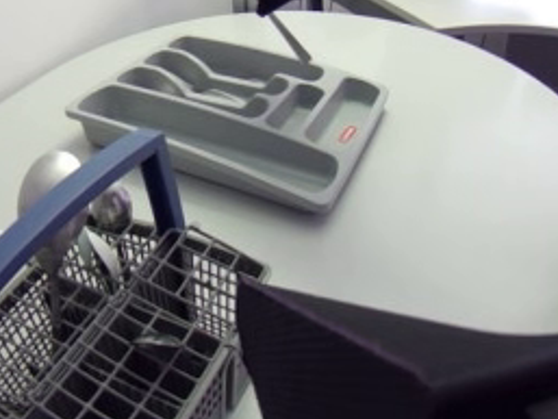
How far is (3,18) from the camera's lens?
68.2cm

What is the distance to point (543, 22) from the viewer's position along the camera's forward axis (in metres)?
1.070

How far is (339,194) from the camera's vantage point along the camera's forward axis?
21.92 inches

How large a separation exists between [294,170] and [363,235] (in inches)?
4.95

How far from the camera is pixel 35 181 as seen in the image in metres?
0.248

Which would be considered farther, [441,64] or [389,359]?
[441,64]

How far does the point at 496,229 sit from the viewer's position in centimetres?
52.1

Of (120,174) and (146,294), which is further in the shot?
(146,294)

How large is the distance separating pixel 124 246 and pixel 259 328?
247 mm

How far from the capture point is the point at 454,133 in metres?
0.661

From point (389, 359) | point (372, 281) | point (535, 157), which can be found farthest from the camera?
point (535, 157)

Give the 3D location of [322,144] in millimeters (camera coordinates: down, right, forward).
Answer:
(-81, 57, 626)

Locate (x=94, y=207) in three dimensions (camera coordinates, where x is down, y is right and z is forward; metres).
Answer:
(-0.001, -0.129, 0.328)

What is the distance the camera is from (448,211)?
21.28 inches

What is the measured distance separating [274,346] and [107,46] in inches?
36.35

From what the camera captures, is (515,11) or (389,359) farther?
(515,11)

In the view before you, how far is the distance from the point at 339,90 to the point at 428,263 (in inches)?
11.87

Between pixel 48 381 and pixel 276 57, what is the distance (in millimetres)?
607

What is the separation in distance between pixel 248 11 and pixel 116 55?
0.350 meters

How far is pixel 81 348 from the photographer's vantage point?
0.810 feet

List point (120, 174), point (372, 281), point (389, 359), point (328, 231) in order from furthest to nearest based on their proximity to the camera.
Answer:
point (328, 231), point (372, 281), point (120, 174), point (389, 359)

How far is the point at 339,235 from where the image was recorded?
20.00 inches

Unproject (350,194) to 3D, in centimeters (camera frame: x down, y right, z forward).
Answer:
(-1.6, 8.2, 55.7)
